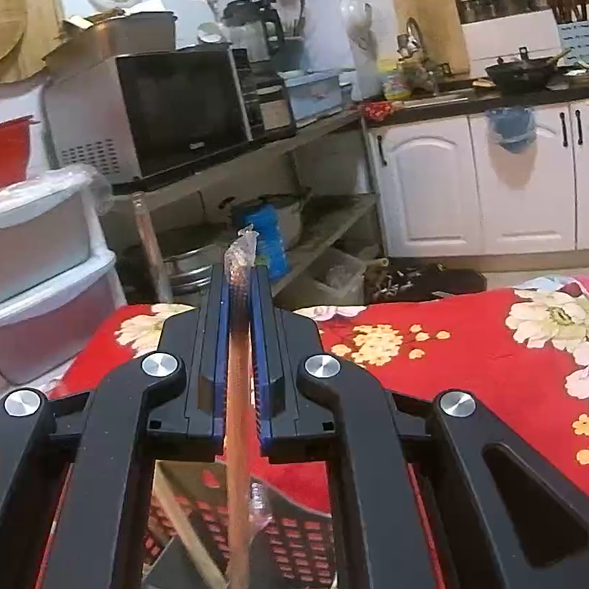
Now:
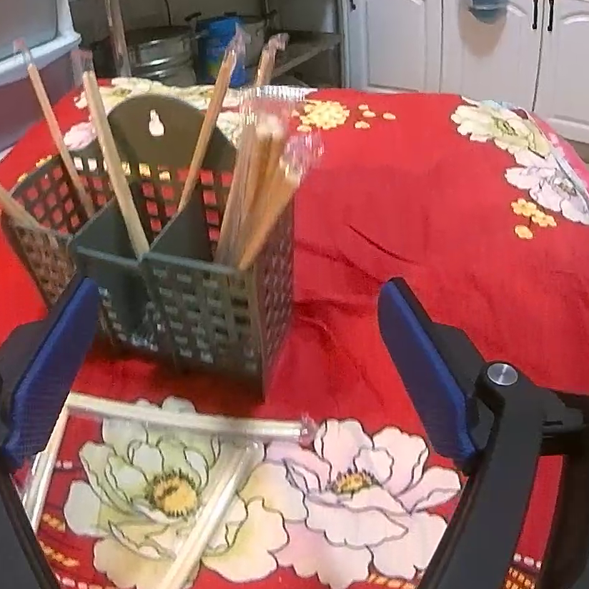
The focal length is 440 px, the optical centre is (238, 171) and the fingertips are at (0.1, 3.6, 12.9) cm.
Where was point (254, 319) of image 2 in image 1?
out of view
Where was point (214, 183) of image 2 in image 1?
[275, 526]
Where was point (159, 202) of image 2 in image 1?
[223, 531]
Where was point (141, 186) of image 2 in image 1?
[202, 517]
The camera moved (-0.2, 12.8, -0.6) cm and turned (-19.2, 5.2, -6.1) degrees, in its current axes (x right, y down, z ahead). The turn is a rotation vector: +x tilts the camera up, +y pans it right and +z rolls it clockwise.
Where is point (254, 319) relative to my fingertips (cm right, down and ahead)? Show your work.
Match in image 1: out of view, so can't triangulate
Depth: about 21.6 cm
Right of the camera: about 0.8 cm
Down from the camera: about 7.6 cm
Offset = (right, down, depth) - fingertips = (0.8, 7.6, 21.6) - (0.1, 3.6, 12.9) = (0.7, 4.0, 8.7) cm
Between the fingers? no
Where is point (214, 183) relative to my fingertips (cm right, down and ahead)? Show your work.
Match in image 1: (275, 526)
Lens distortion: too large to triangulate
Depth: about 26.9 cm
Right of the camera = (x - centre x) * depth / focal length = (214 - 238) * 26.9 / 440 = -1.5 cm
Down from the camera = (y - centre y) * depth / focal length = (183 - 171) * 26.9 / 440 = 0.7 cm
Offset = (right, down, depth) - fingertips = (-1.5, 0.7, 26.9) - (0.1, 3.6, 12.9) = (-1.6, -2.9, 14.0) cm
Between the fingers? no
